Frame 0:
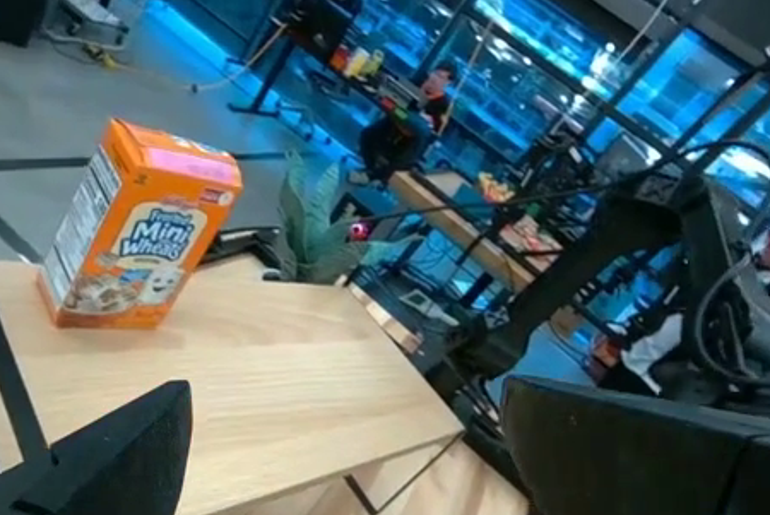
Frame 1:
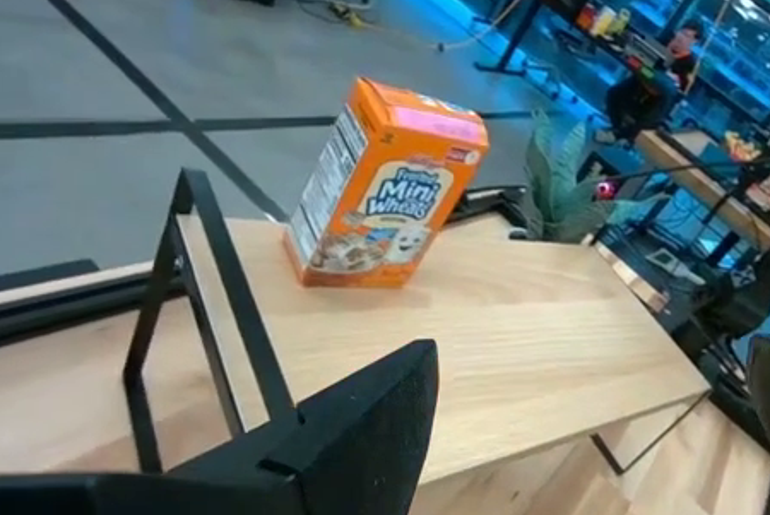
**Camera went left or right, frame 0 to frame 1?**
left

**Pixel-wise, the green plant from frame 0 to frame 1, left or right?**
right

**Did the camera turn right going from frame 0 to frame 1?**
no

